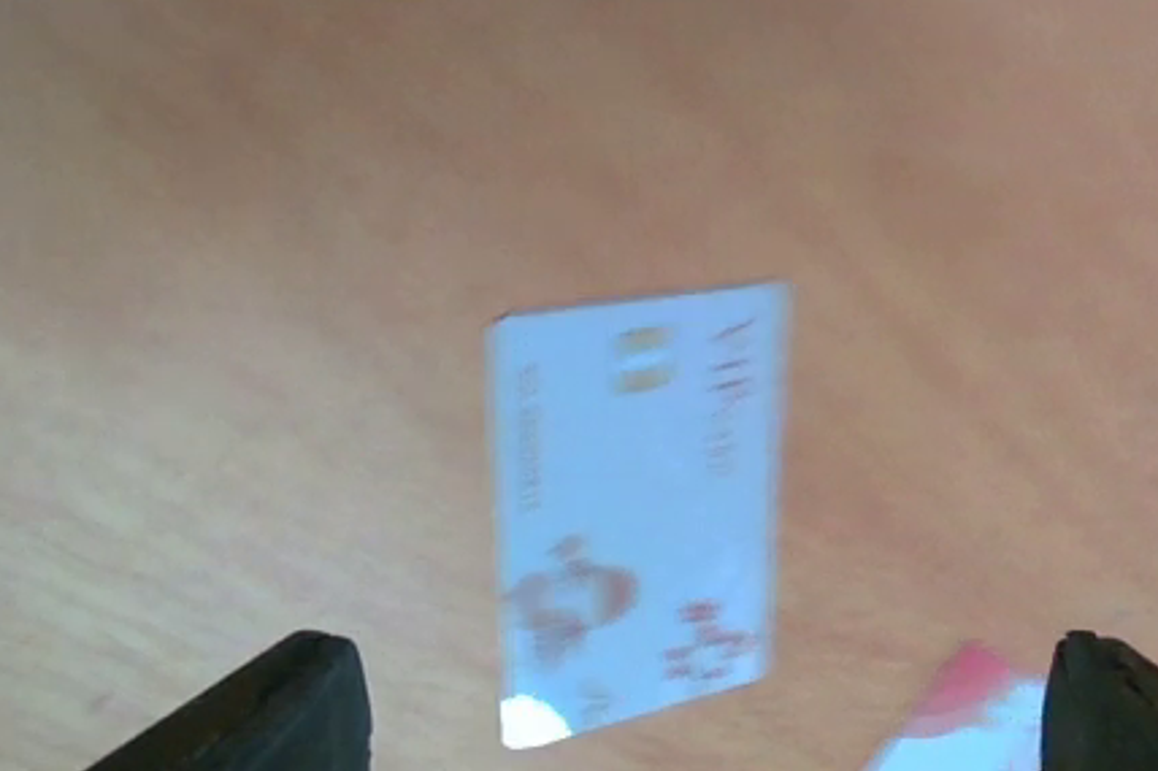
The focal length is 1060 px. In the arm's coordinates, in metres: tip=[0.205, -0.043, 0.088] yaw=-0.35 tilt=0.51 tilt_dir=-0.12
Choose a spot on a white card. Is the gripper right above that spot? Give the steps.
White card: at (637, 409)
Spot straight below the gripper: (447, 370)
Error right in the image ≈ 0.032 m
Error up in the image ≈ -0.013 m
Image right, in the arm's axes = (cos(yaw), sin(yaw)) = (cos(-0.35), sin(-0.35)) = (0.939, -0.343)
Image up, in the arm's axes = (-sin(yaw), cos(yaw)) = (0.343, 0.939)
Move = error right × image right + error up × image up = 0.032 × (0.939, -0.343) + (-0.013) × (0.343, 0.939) = (0.026, -0.023) m
Target = tip + move = (0.205, -0.043) + (0.026, -0.023) = (0.231, -0.066) m
Distance to move = √(0.026² + (-0.023)²) = 0.035 m
Lined up (within 0.02 m)? 0.035 ≥ 0.02, so no
